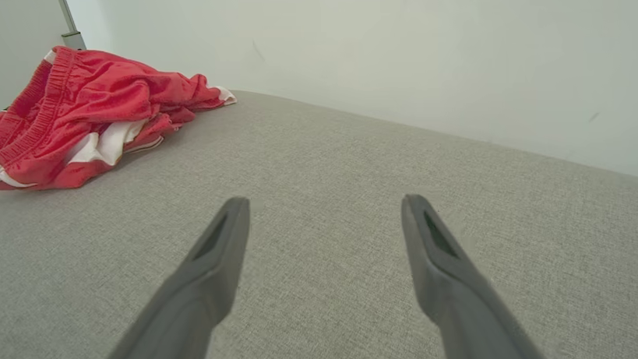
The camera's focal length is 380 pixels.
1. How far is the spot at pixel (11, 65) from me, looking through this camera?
~36.3 inches
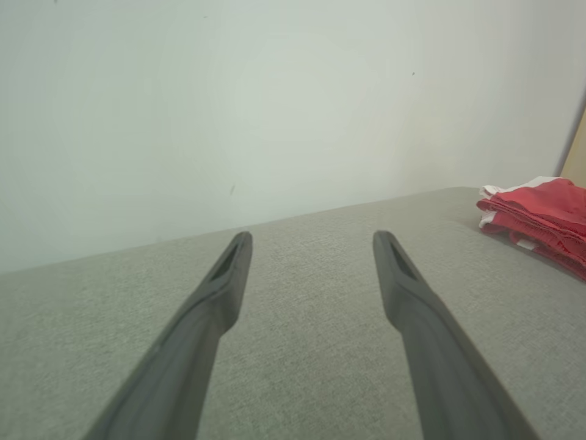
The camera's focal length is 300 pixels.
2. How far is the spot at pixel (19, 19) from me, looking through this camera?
~12.8 inches
